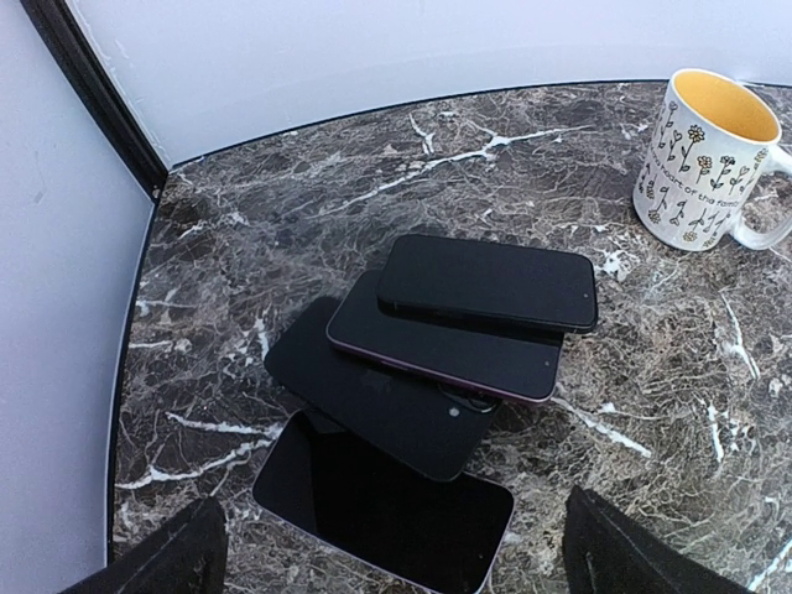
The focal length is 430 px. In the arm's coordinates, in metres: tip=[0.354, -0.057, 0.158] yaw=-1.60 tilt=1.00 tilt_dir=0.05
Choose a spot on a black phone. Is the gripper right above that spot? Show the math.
Black phone: pixel (430, 532)
Spot straight below the gripper: (424, 534)
Gap right in the picture ≈ 0.003 m
Gap up in the picture ≈ 0.001 m
Picture right, in the arm's axes = (cos(yaw), sin(yaw)) = (cos(-1.60), sin(-1.60)) = (-0.029, -1.000)
Picture up, in the arm's axes = (-sin(yaw), cos(yaw)) = (1.000, -0.029)
Move = gap right × picture right + gap up × picture up = 0.003 × (-0.029, -1.000) + 0.001 × (1.000, -0.029) = (0.001, -0.003) m
Goal = tip + move = (0.354, -0.057) + (0.001, -0.003) = (0.355, -0.060) m
Length of the move = √(0.001² + (-0.003)²) = 0.003 m
Lined up (within 0.02 m)? 0.003 < 0.02, so yes
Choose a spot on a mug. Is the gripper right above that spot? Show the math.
Mug: pixel (715, 136)
Spot straight below the gripper: (424, 534)
Gap right in the picture ≈ 0.198 m
Gap up in the picture ≈ 0.181 m
Picture right, in the arm's axes = (cos(yaw), sin(yaw)) = (cos(-1.60), sin(-1.60)) = (-0.029, -1.000)
Picture up, in the arm's axes = (-sin(yaw), cos(yaw)) = (1.000, -0.029)
Move = gap right × picture right + gap up × picture up = 0.198 × (-0.029, -1.000) + 0.181 × (1.000, -0.029) = (0.175, -0.203) m
Goal = tip + move = (0.354, -0.057) + (0.175, -0.203) = (0.529, -0.260) m
Length of the move = √(0.175² + (-0.203)²) = 0.268 m
Lined up (within 0.02 m)? 0.268 ≥ 0.02, so no
